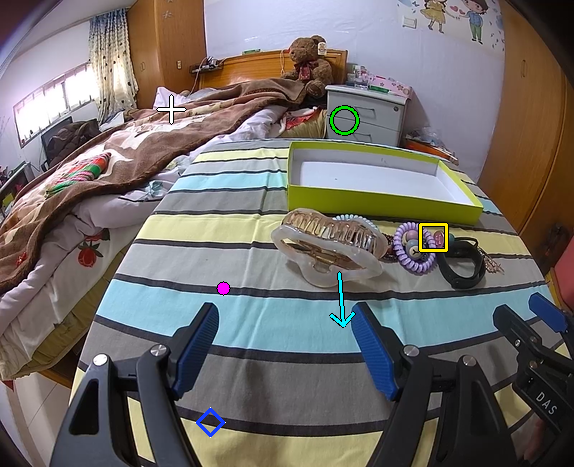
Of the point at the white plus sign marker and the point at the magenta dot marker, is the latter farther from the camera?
No.
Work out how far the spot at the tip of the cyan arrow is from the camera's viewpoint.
Around 151 mm.
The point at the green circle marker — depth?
Around 947 mm.
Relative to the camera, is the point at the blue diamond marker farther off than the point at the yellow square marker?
No.
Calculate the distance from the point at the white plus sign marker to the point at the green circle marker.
Around 1096 mm.
